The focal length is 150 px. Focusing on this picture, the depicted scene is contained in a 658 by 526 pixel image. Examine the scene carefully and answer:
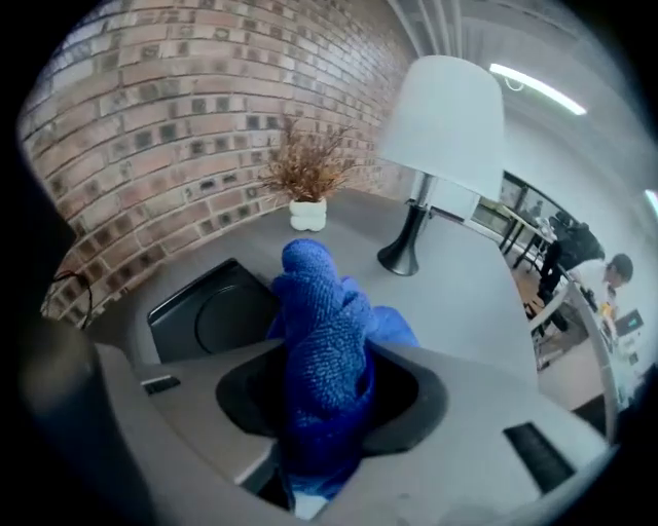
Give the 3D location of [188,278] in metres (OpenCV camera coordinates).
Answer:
(-0.295, 0.039, 0.257)

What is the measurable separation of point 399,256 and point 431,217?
16.68 inches

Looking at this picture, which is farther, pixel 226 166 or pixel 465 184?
pixel 226 166

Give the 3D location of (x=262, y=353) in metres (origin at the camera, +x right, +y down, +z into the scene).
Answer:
(-0.038, 0.053, 0.076)

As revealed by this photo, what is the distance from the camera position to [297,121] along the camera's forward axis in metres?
0.493

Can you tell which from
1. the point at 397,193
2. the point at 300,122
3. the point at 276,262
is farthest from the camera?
the point at 397,193

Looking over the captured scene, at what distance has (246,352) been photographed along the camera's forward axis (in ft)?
0.244

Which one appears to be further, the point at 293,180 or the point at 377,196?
the point at 377,196

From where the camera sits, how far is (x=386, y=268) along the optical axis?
316mm

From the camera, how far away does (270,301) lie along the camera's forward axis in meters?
0.154

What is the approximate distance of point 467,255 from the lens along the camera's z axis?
0.380 meters

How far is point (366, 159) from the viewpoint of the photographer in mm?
1021

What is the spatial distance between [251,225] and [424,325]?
0.491 m

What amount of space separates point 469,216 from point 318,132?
127.51 inches

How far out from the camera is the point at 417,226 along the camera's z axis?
267 millimetres

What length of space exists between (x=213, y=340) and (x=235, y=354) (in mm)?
77

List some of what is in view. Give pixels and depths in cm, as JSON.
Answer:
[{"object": "tray", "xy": [199, 314], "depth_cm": 13.1}, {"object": "cloth", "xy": [318, 308], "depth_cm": 7.1}]

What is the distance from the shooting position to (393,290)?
273 mm
